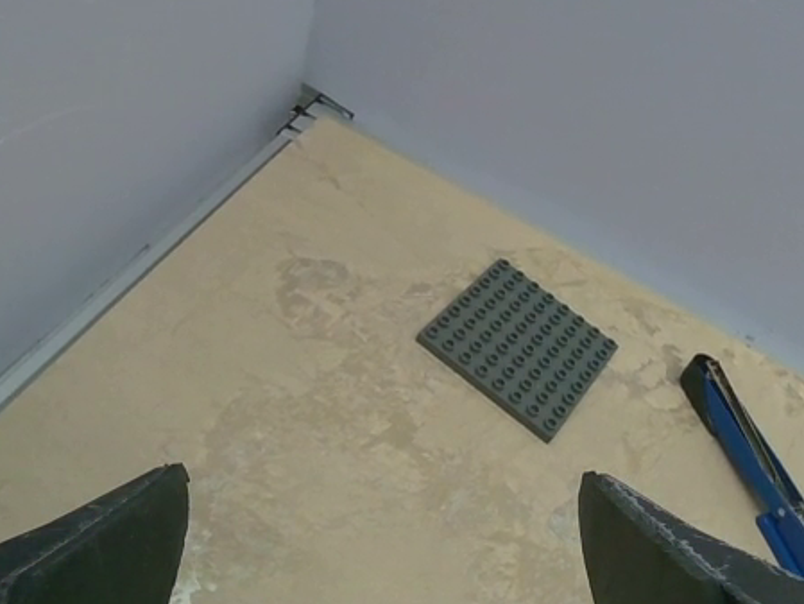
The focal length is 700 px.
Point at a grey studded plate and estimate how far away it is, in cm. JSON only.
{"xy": [530, 353], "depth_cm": 55.5}
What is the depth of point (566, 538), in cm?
47.6
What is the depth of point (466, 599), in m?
0.429
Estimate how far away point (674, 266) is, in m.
0.667
